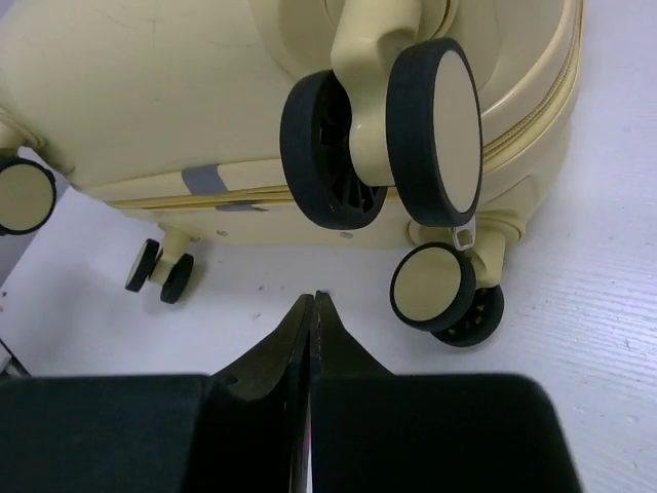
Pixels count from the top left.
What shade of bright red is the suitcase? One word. Cream
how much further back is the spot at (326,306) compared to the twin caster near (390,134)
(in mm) about 24mm
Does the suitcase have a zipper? Yes, it does.
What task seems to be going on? The gripper seems to be approaching a suitcase lying on its side, perhaps to handle it.
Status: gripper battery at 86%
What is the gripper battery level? 86%
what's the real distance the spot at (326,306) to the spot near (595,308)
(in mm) about 193mm
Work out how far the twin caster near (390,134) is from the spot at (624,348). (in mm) about 207mm
